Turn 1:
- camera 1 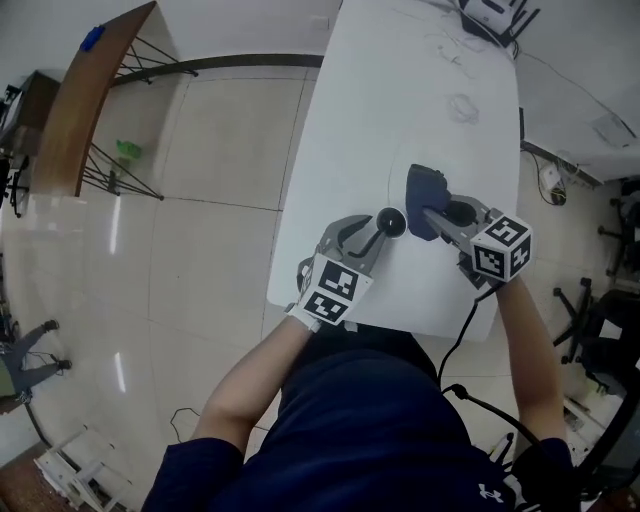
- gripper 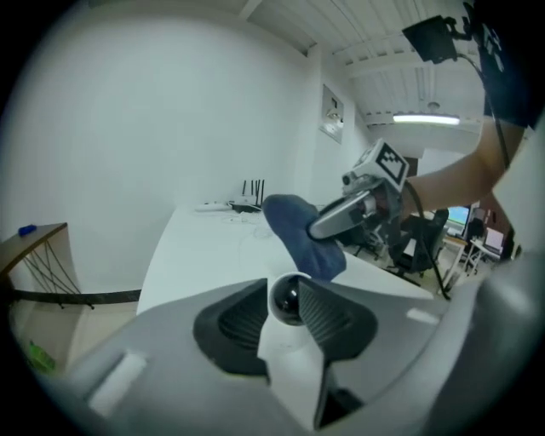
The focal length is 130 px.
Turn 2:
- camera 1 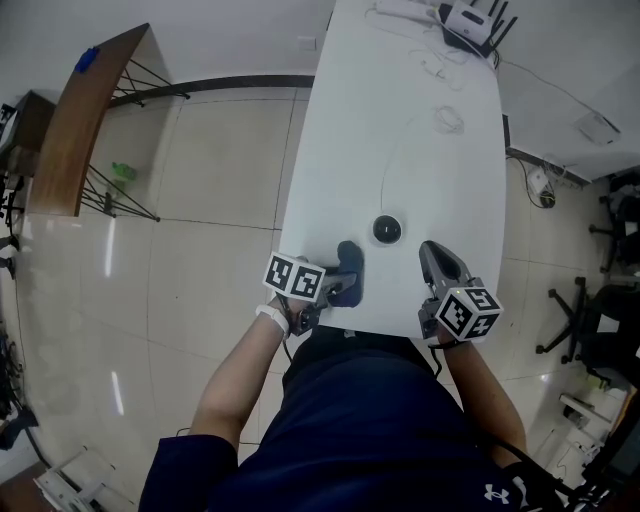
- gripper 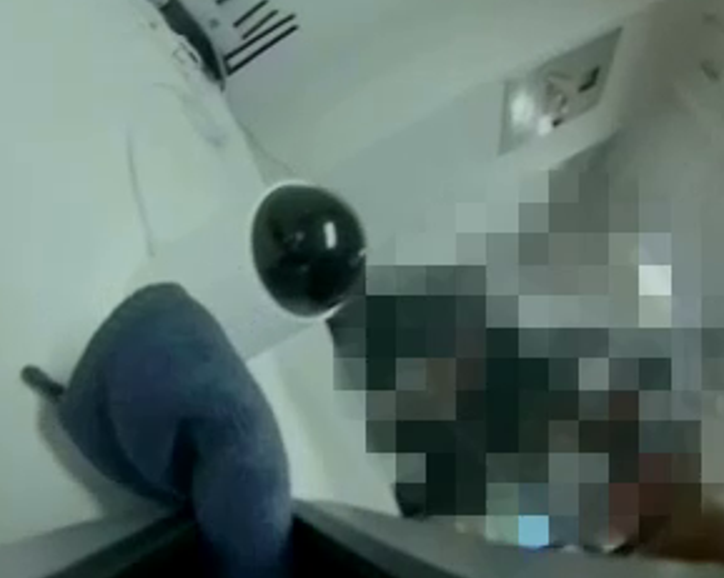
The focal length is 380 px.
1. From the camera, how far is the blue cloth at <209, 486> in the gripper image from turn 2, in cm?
7.3 centimeters
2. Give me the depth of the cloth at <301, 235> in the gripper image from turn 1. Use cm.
17.0 centimeters
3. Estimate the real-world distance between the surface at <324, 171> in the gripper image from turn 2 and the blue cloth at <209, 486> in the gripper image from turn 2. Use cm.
124.9 centimeters
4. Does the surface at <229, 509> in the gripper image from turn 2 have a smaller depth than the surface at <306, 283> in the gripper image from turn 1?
Yes
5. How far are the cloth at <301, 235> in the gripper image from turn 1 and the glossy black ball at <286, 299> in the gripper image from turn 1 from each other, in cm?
8.2 centimeters
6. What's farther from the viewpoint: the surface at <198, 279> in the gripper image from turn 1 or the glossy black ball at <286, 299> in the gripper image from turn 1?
The surface at <198, 279> in the gripper image from turn 1
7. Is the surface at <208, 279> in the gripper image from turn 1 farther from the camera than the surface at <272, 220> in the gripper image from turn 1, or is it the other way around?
The surface at <208, 279> in the gripper image from turn 1
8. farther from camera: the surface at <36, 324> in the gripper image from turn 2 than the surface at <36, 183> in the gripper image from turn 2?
No
